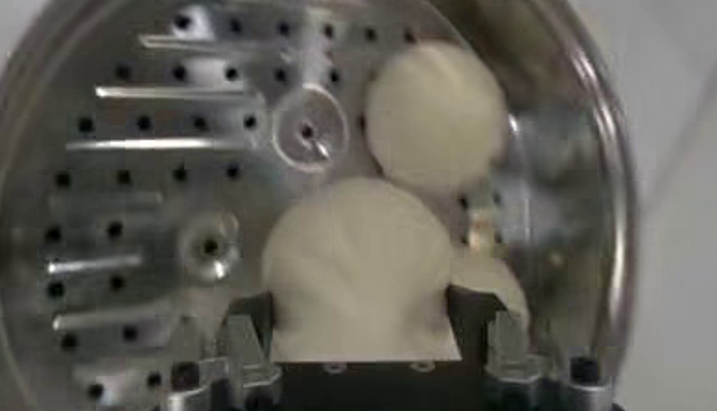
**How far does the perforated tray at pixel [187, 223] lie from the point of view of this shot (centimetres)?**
27.6

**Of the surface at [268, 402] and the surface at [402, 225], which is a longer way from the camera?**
surface at [402, 225]

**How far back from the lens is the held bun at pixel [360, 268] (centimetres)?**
23.1

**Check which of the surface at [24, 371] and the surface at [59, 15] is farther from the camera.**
surface at [24, 371]

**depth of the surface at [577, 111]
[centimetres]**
31.9

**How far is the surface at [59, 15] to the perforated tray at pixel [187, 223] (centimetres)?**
11.5

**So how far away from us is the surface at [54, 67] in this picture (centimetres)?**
23.1

